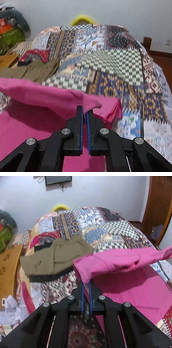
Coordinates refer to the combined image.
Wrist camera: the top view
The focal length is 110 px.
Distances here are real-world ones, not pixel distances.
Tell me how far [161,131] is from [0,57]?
1.172m

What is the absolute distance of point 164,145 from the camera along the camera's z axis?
0.646 ft

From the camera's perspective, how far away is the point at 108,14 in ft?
3.931

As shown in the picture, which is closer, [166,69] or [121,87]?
[121,87]

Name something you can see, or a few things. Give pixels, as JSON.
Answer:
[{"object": "pink pants", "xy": [28, 125]}]

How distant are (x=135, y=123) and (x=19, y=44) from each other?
120.2 centimetres

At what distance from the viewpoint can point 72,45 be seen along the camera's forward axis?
646 mm

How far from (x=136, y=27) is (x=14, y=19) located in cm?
172.7

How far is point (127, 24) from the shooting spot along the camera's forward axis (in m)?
1.244

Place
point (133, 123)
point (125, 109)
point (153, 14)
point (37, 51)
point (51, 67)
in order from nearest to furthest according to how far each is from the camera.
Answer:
point (133, 123) < point (125, 109) < point (51, 67) < point (37, 51) < point (153, 14)

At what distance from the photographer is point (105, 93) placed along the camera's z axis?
1.129 ft

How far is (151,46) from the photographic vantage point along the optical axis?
1.392 metres

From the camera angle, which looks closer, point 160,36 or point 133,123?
point 133,123

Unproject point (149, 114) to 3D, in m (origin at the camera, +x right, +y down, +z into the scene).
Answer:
(0.194, 0.087, 0.298)

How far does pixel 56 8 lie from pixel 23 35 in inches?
28.72

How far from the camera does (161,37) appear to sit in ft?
4.075

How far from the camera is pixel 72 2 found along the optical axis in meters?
1.137

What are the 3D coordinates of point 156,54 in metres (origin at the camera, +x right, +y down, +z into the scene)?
(1.101, -0.476, 1.456)
